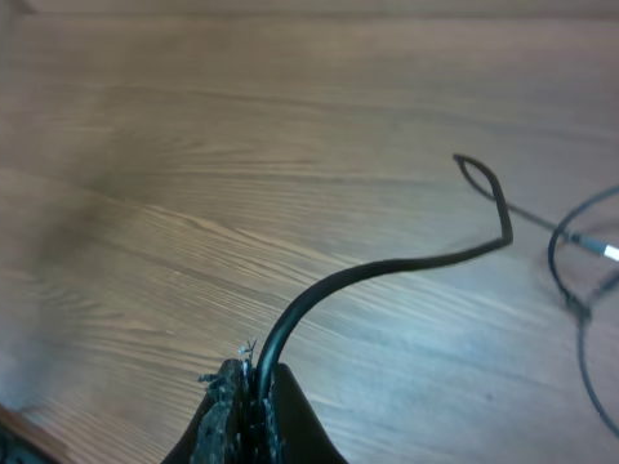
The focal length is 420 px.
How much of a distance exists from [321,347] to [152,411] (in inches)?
9.08

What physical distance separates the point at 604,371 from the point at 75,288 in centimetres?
65.9

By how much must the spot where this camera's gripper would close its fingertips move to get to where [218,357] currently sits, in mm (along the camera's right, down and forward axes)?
(-104, 122, 418)

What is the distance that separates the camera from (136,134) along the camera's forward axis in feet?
2.23

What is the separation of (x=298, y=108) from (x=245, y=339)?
0.34 metres

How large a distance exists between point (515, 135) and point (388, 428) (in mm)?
366

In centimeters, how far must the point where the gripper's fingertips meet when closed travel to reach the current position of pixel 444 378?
40.2

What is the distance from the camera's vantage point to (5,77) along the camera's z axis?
2.771 ft

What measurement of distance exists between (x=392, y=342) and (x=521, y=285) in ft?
0.48

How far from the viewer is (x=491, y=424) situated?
426 mm

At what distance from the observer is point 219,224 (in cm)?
57.9

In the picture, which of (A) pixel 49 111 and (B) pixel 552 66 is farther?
(A) pixel 49 111

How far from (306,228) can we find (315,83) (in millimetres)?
232

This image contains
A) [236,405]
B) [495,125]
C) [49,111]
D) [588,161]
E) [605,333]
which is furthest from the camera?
[49,111]

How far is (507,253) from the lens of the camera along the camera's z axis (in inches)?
18.83

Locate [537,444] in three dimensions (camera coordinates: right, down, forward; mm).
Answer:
(211, 198, 412)

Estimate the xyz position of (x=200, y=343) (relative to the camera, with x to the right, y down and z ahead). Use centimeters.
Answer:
(-14.0, 14.3, 52.5)

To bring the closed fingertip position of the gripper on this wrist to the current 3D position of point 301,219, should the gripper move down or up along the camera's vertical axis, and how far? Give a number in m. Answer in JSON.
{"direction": "up", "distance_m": 0.051}

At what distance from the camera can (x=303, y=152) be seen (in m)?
0.59

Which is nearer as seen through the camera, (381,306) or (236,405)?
(236,405)

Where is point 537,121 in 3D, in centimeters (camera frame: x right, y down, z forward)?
(26.8, -13.1, 52.3)

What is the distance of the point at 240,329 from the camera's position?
519 mm

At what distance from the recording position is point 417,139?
0.55 metres

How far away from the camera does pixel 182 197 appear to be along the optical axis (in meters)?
0.61

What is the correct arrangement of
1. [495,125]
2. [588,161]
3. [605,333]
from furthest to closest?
[495,125] > [588,161] > [605,333]

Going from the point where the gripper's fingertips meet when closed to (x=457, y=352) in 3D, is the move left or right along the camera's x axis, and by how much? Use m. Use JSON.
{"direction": "right", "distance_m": 0.163}

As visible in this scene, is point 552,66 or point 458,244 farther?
point 552,66
